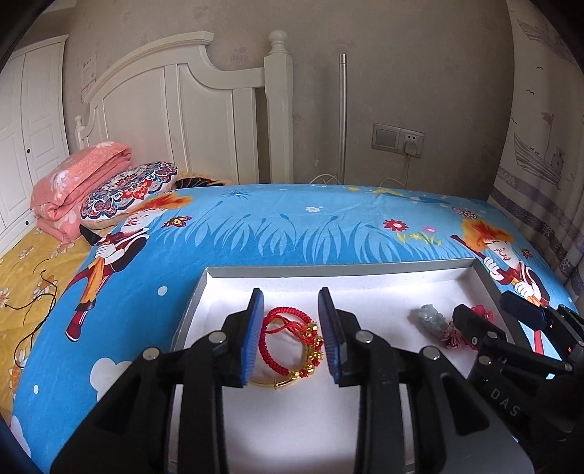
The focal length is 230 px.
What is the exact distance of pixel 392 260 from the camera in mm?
250

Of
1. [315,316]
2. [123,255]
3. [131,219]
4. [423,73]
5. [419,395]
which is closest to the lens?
[419,395]

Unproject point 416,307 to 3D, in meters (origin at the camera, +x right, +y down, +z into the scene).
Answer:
(0.120, 0.065, 0.185)

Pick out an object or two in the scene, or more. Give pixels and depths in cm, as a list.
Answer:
- bed [292,226]: 31.2 cm
- patterned pillow [128,190]: 50.7 cm

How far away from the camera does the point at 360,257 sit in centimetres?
25.6

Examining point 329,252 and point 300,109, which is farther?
point 300,109

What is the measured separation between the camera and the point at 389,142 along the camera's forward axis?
2.108 ft

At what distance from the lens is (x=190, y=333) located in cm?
15.1

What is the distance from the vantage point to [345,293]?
201 millimetres

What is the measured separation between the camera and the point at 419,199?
1.279ft

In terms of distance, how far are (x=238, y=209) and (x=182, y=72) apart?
73.3cm

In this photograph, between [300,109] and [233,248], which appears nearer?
[233,248]

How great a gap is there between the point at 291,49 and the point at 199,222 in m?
0.651

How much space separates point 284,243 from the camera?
11.12 inches

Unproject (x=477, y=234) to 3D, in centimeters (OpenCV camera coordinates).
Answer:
(31.8, -0.8, 28.8)

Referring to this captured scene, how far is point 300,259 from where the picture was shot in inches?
10.10

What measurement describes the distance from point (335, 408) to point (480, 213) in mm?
484

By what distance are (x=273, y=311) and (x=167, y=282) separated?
132mm
